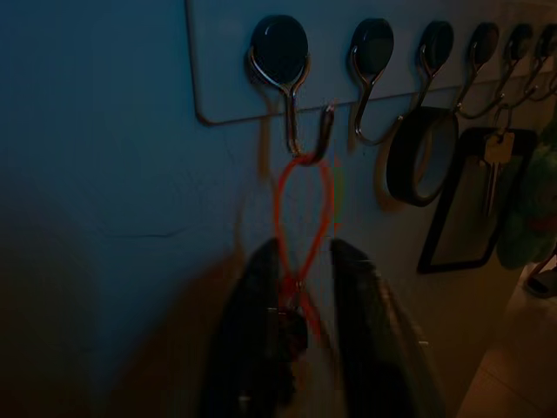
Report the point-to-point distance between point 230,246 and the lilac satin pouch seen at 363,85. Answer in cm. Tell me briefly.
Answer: I can't see the lilac satin pouch here.
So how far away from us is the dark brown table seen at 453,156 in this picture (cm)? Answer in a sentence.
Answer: I can't answer that: there isn't a dark brown table in the photo.
For this image, is the hook seen at 292,105 less than 15 centimetres away from the camera?
Answer: Yes
